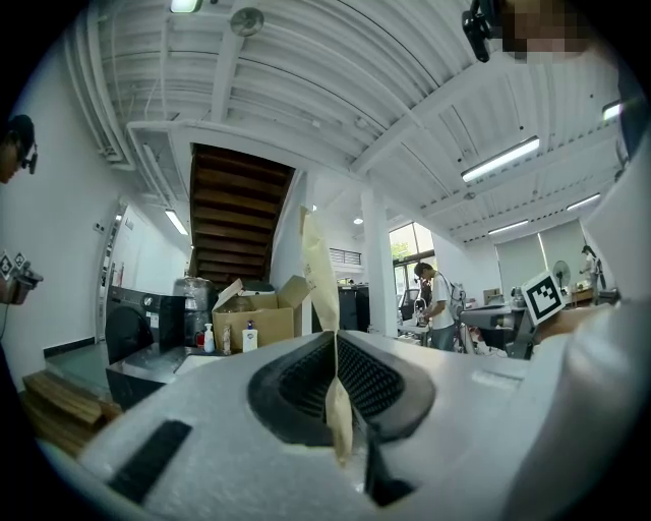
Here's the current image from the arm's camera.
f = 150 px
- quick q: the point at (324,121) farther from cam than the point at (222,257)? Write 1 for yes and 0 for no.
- 0
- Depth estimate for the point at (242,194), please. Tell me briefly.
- From the viewpoint of this photo, the point at (242,194) is 1.85 metres away.
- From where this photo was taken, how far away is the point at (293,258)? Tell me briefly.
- The point at (293,258) has a depth from the camera of 1.74 metres.
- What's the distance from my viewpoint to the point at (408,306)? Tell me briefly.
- In camera coordinates, the point at (408,306) has a depth of 2.32 metres.
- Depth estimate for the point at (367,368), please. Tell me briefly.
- The point at (367,368) has a depth from the camera of 0.07 metres.
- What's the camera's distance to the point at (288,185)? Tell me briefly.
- Along the camera's viewing axis, the point at (288,185) is 1.89 metres out.
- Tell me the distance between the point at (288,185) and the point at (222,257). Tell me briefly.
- Going straight from the point at (288,185) to the point at (222,257) covers 1.66 metres.
